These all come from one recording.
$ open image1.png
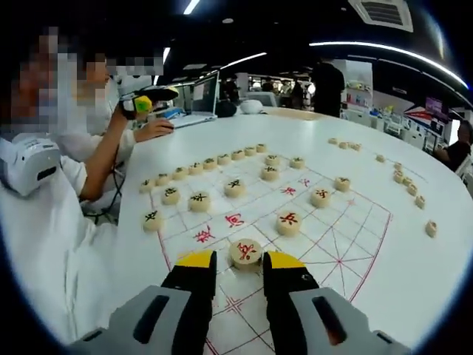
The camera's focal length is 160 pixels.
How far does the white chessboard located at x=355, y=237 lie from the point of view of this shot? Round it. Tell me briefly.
The camera is 5 in from the white chessboard located at x=355, y=237.
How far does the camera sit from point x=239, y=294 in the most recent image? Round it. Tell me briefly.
Maybe 4 in.
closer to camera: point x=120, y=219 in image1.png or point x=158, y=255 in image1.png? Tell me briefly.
The closer one is point x=158, y=255 in image1.png.
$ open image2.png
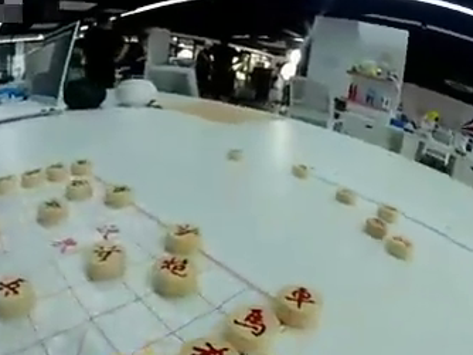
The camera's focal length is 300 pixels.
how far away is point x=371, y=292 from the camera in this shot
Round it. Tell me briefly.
The depth is 8 in.
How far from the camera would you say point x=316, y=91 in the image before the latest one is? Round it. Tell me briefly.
73 in from the camera.
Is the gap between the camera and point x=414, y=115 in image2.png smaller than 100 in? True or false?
False
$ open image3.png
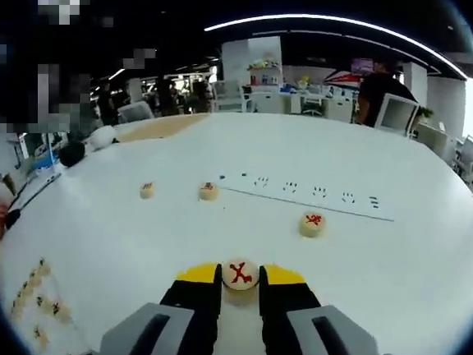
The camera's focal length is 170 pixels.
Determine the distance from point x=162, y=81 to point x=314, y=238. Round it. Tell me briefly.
approx 212 in
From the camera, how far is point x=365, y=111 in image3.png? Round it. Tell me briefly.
40 in or so.
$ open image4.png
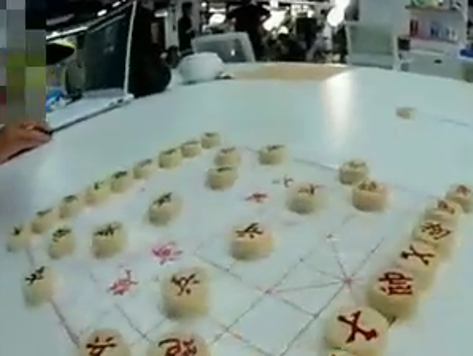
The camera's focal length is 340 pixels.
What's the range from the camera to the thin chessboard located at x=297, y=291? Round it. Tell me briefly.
I'd say 7 in.
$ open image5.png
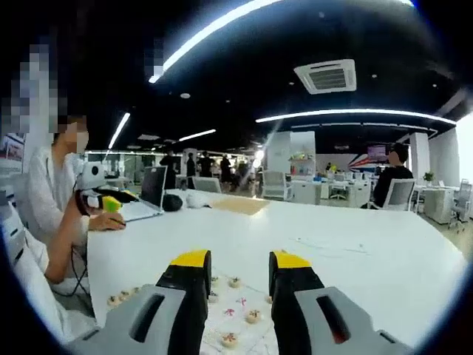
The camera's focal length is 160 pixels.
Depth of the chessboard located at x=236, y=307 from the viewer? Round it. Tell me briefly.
Somewhere near 8 in.
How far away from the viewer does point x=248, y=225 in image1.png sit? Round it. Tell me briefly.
6 in.
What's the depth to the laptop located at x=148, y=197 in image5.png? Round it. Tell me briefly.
The laptop located at x=148, y=197 in image5.png sits about 34 in away.
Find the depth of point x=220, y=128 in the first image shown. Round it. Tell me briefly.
Point x=220, y=128 in the first image shown sits about 23 in away.
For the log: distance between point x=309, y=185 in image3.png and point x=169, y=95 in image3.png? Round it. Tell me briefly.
Straight line: 205 in.
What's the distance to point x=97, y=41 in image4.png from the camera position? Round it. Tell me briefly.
It's about 37 in away.
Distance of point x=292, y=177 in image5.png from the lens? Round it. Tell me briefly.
Around 149 in.
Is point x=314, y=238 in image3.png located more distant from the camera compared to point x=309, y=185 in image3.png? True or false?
False
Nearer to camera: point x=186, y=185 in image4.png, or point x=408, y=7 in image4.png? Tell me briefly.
Point x=186, y=185 in image4.png, I think.
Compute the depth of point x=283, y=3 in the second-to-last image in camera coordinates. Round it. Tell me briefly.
193 in from the camera.
